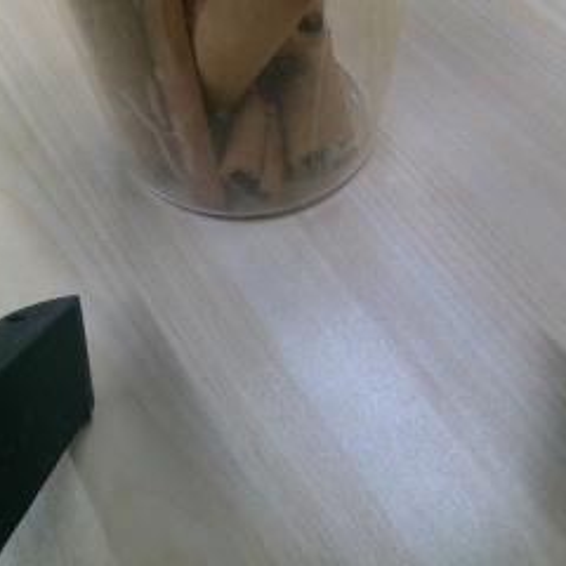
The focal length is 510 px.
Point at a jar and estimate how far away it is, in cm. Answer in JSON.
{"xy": [246, 81], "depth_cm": 9.0}
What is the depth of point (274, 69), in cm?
8.9
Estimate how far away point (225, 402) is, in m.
0.097
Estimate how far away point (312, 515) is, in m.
0.088
